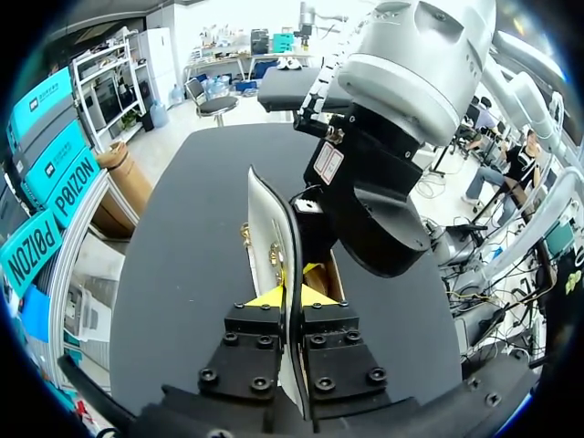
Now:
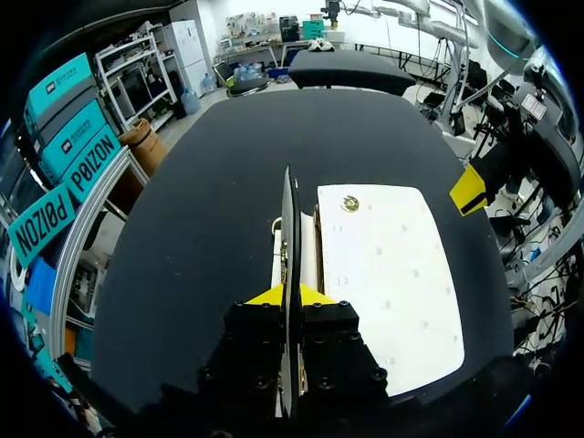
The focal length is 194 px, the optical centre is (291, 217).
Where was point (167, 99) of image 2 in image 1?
[136, 110]
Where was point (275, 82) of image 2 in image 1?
[241, 96]
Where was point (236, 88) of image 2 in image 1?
[206, 106]
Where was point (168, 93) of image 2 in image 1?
[138, 104]
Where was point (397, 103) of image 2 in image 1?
hidden
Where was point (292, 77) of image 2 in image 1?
[260, 98]
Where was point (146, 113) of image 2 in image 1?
[116, 125]
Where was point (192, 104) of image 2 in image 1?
[160, 117]
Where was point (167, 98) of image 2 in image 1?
[136, 109]
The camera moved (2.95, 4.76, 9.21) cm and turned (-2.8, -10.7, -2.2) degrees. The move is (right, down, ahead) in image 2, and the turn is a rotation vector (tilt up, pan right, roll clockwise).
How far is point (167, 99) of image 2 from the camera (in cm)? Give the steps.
In image 1: (136, 110)
Lens distortion: too large to triangulate
Depth ~ 262.1 cm
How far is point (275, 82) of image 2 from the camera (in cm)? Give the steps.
In image 1: (241, 96)
Lens distortion: too large to triangulate
Depth ~ 307.1 cm
